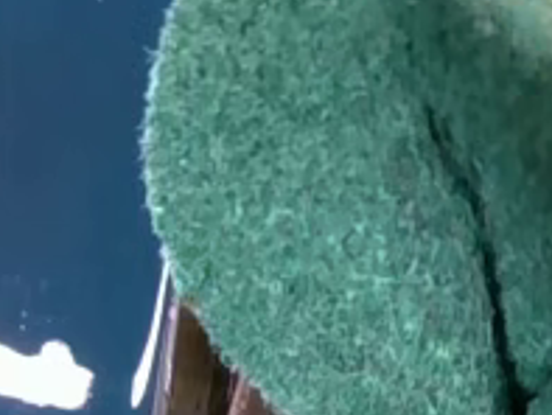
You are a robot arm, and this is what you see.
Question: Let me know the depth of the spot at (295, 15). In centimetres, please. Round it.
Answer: 8 cm

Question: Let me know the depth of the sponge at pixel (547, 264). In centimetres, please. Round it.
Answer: 7 cm

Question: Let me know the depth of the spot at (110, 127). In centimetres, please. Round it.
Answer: 23 cm

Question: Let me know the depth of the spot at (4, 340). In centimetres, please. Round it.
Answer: 25 cm

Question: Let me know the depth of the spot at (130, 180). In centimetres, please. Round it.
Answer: 24 cm

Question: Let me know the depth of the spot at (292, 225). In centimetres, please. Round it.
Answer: 8 cm

